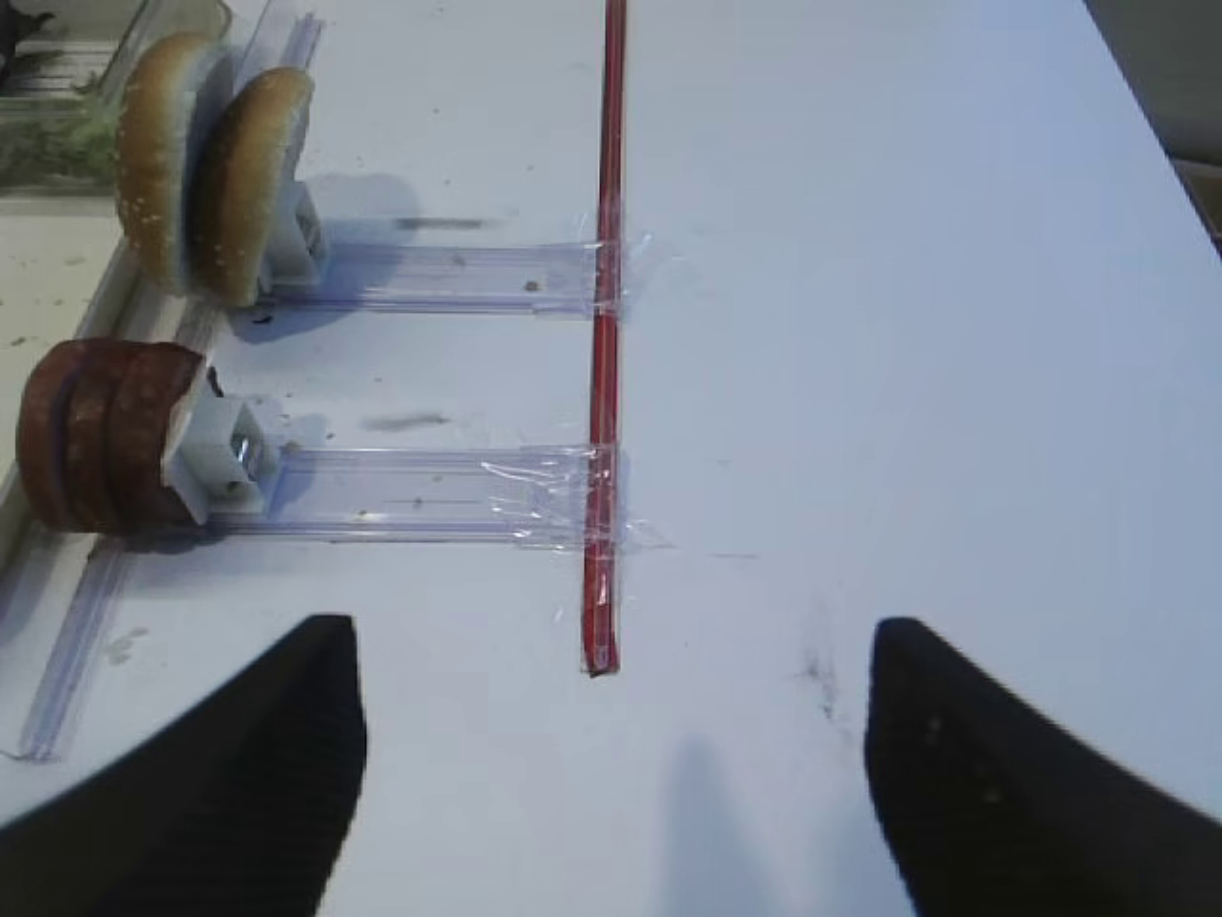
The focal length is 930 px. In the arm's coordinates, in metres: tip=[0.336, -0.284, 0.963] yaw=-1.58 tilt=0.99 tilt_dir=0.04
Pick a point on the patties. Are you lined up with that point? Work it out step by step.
Patties: at (107, 430)
Going straight down, the gripper lands at: (655, 905)
Error right in the image ~ -0.160 m
Error up in the image ~ 0.121 m
Image right, in the arm's axes = (cos(yaw), sin(yaw)) = (cos(-1.58), sin(-1.58)) = (-0.009, -1.000)
Image up, in the arm's axes = (-sin(yaw), cos(yaw)) = (1.000, -0.009)
Move = error right * image right + error up * image up = -0.160 * (-0.009, -1.000) + 0.121 * (1.000, -0.009) = (0.122, 0.159) m
Goal = tip + move = (0.336, -0.284) + (0.122, 0.159) = (0.458, -0.125) m
Distance to move = sqrt(0.122**2 + 0.159**2) = 0.200 m
Lined up (within 0.02 m)? 0.200 >= 0.02, so no
